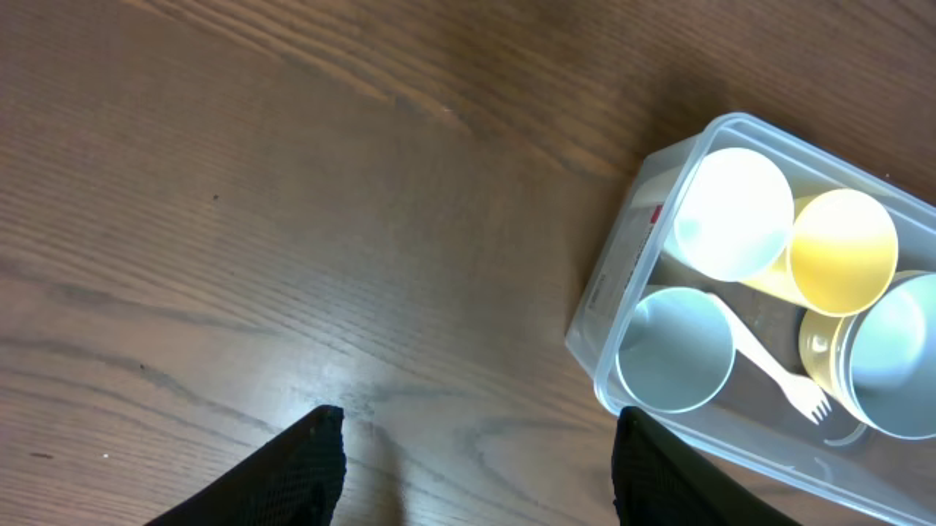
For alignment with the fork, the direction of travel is right.
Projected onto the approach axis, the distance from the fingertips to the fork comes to 0.23 metres.
